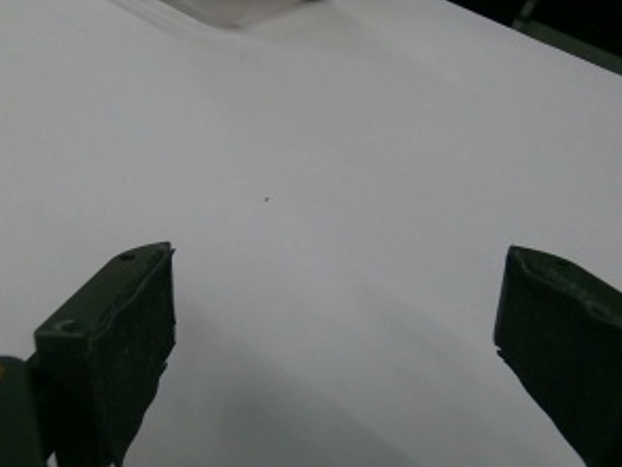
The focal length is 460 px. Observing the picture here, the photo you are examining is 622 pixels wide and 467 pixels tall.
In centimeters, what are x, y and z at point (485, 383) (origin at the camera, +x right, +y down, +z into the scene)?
(5.4, 4.6, 14.5)

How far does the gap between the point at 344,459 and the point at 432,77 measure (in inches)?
9.63

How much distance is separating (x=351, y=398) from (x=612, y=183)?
8.06 inches

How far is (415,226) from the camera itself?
0.189 metres

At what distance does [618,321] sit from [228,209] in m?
0.129

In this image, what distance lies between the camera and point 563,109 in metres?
0.306

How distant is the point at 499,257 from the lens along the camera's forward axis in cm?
18.7

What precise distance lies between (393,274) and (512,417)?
0.188 feet

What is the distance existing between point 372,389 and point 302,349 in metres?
0.023

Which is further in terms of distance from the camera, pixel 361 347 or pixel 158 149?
pixel 158 149

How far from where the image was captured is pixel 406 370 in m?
0.142

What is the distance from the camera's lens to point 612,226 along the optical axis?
222 mm

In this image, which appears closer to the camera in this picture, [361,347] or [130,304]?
[130,304]

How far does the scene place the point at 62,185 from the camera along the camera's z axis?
0.524 ft

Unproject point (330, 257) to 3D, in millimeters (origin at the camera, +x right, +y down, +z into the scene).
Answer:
(7, 9, 166)

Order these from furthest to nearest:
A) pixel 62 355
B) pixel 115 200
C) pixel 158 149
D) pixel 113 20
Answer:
pixel 113 20 > pixel 158 149 > pixel 115 200 > pixel 62 355

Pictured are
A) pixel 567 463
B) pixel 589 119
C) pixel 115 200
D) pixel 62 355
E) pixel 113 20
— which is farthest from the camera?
pixel 589 119

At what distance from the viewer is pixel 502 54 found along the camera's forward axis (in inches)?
13.75

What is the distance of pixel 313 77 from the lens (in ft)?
0.842

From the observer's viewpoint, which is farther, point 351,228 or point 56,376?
point 351,228

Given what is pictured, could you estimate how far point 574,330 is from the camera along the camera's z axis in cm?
7.8

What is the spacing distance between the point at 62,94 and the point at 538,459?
221 millimetres

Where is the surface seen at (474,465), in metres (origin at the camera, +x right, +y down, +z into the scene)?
(0.044, 0.063, 0.126)
